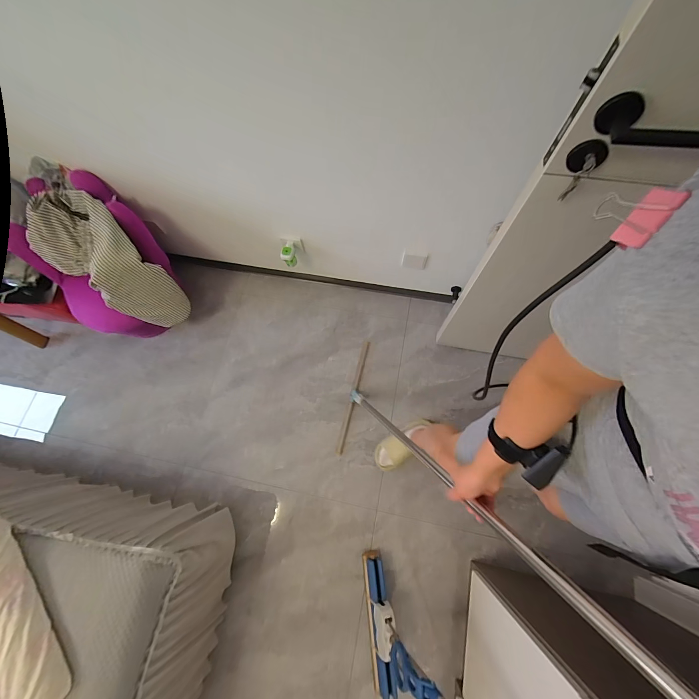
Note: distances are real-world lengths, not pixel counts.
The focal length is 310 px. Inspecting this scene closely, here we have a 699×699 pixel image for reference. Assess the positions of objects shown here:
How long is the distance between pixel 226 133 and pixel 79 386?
4.130ft

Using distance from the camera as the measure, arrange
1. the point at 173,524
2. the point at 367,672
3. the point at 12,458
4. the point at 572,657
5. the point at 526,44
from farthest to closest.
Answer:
the point at 12,458 → the point at 367,672 → the point at 173,524 → the point at 572,657 → the point at 526,44

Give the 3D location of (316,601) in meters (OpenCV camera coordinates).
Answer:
(-0.115, 0.870, 1.074)

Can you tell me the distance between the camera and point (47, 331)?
60.60 inches

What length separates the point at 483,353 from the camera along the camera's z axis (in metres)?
1.329

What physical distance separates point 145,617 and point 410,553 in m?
0.808

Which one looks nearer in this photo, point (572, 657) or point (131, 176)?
point (572, 657)

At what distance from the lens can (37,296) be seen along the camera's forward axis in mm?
1256

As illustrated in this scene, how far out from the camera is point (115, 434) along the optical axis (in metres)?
1.315

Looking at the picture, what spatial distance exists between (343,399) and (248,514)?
1.855ft

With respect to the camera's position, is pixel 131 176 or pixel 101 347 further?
pixel 101 347

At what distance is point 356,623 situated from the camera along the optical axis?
1.060 meters

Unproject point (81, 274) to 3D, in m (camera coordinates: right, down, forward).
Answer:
(-0.959, -0.268, 1.114)

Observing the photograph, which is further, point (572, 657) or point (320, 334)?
point (320, 334)

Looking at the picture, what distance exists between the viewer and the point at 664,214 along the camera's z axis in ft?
0.568

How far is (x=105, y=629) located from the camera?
2.195ft

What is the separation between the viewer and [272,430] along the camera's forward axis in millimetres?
1258

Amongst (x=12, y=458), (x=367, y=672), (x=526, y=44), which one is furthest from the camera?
(x=12, y=458)

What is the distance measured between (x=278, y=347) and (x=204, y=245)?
1.810ft

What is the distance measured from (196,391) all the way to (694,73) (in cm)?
151.7

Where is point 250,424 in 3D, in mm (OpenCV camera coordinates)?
(-404, 303, 1265)

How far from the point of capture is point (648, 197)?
0.182 m

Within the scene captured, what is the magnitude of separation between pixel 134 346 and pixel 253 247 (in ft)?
2.302
